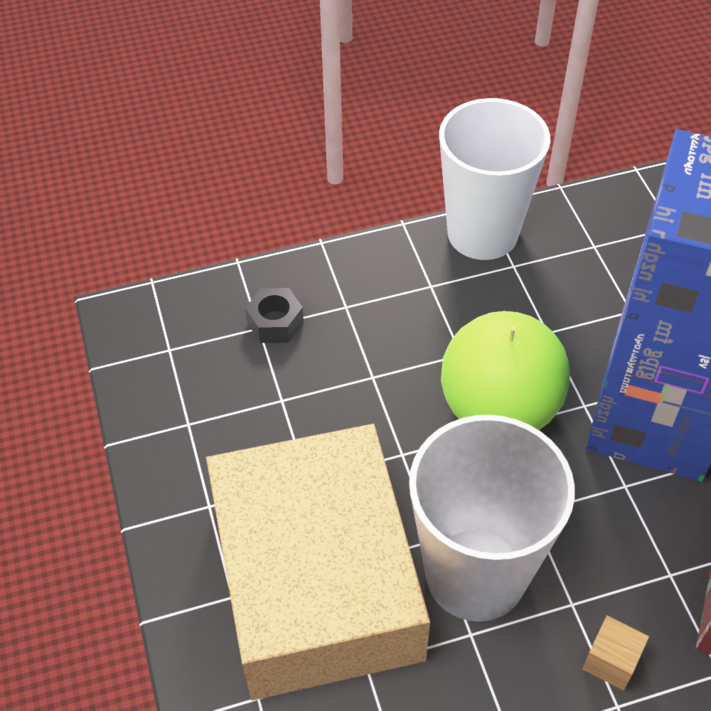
**At what distance from the camera does the point at (707, 128) appear?
A. 2.03 m
B. 1.10 m**
A

**At what distance from the camera does the cup at (487, 510) appear?
A. 0.63 m
B. 0.29 m
C. 1.34 m**
A

**At what distance from the camera does the box at (316, 562) appear?
A. 0.31 m
B. 0.58 m**
B

**At what distance from the camera does the cube at (615, 653) appear?
A. 0.58 m
B. 0.88 m**
A

